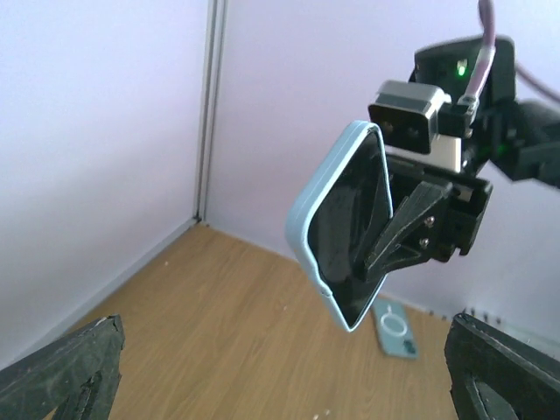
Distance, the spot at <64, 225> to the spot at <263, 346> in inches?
It's about 15.5 inches.
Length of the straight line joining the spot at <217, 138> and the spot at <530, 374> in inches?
roughly 33.2 inches
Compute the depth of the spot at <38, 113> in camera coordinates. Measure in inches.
Around 17.1 inches.
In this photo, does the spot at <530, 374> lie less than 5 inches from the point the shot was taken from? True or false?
true
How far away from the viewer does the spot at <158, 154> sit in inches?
28.0 inches from the camera.
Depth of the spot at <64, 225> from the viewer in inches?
It's about 21.2 inches away.
